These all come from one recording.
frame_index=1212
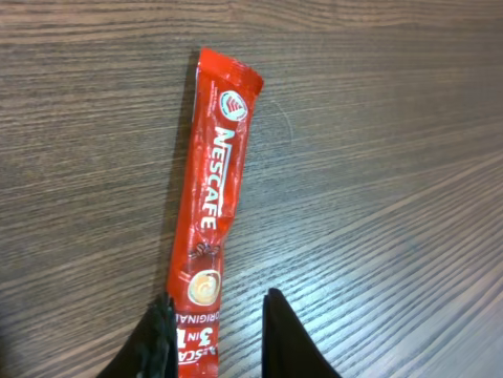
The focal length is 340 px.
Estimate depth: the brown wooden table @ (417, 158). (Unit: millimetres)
265 millimetres
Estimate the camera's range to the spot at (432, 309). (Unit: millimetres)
288 millimetres
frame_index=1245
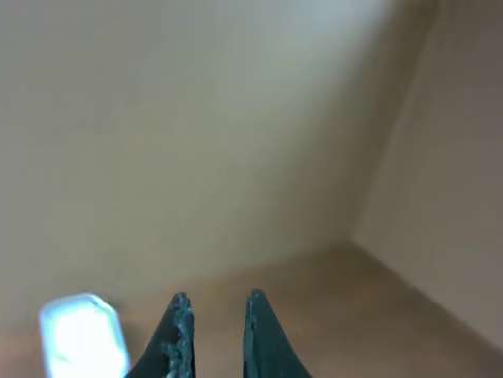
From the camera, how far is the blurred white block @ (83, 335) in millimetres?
497 millimetres
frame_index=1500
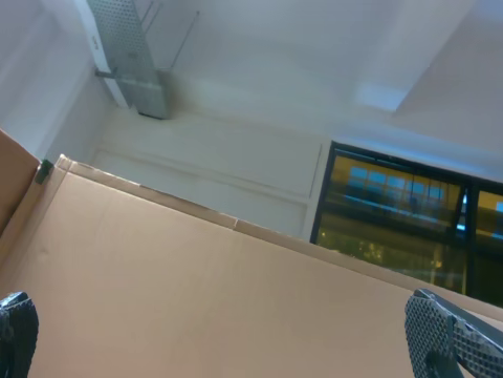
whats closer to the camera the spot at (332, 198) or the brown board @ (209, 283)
the brown board @ (209, 283)
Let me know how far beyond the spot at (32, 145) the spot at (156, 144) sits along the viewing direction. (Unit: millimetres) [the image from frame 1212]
27 millimetres
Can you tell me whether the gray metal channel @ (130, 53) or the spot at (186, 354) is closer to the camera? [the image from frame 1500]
the spot at (186, 354)
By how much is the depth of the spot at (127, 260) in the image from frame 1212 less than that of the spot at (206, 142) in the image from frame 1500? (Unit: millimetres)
2868 millimetres
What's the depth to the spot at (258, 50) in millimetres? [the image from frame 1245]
557 millimetres
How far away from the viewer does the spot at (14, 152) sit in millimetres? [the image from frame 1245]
423 millimetres
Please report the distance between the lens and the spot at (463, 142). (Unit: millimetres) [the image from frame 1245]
738 millimetres
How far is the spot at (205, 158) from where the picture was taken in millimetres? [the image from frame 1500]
2960 millimetres
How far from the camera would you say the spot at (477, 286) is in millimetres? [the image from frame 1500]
2512 millimetres
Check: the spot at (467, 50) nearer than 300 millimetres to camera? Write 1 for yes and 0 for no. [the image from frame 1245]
0
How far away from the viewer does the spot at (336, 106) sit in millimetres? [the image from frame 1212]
212 millimetres
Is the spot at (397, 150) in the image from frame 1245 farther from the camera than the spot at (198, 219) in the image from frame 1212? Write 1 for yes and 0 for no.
1
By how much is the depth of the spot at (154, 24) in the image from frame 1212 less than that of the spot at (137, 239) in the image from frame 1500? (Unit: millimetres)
714 millimetres
